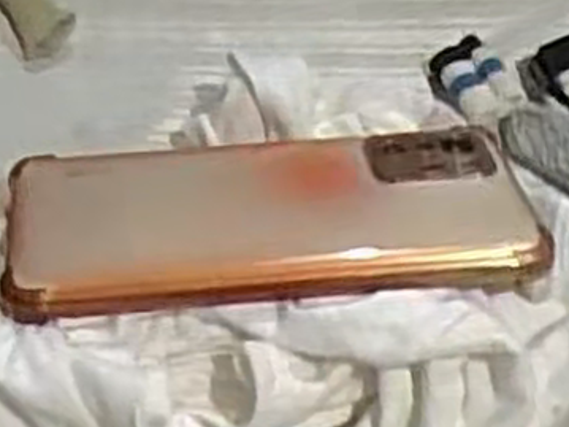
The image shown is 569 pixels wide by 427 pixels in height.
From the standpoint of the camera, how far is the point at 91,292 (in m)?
0.347

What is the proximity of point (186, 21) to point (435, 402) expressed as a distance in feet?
0.658

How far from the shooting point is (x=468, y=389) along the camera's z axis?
351 millimetres

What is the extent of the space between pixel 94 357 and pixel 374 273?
0.085 m

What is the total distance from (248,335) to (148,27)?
17.3 centimetres

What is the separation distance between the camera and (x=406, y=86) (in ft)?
1.490

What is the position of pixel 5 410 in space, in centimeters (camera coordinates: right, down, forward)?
(-7.7, 5.4, 33.0)

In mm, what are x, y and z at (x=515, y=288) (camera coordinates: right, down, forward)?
(71, 23, 370)

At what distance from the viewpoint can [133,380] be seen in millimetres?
325

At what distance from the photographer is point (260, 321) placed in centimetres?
34.6

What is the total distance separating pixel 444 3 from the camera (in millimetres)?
485

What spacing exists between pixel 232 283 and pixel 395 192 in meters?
0.064

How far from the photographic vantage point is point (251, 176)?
0.395 meters

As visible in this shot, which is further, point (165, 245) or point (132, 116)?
point (132, 116)

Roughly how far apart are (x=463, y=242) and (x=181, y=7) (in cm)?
17.9

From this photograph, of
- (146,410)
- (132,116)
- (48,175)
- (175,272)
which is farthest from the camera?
(132,116)

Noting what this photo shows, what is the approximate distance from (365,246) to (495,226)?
4.0 cm

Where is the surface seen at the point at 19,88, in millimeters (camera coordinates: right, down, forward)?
(-99, -47, 443)

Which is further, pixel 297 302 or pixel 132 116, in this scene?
pixel 132 116

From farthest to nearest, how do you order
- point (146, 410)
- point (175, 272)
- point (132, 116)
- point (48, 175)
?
1. point (132, 116)
2. point (48, 175)
3. point (175, 272)
4. point (146, 410)

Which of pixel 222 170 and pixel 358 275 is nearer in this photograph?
pixel 358 275

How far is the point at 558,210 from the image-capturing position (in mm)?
379

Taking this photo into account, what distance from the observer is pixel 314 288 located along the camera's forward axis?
351mm
